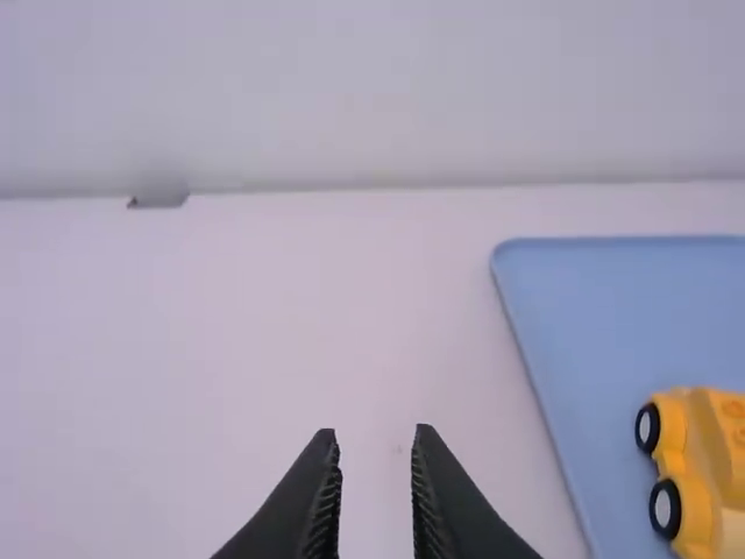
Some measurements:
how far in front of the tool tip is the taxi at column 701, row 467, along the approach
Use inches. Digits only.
3.5
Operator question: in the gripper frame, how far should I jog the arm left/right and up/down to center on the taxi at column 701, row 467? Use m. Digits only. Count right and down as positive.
(0.157, 0.102)
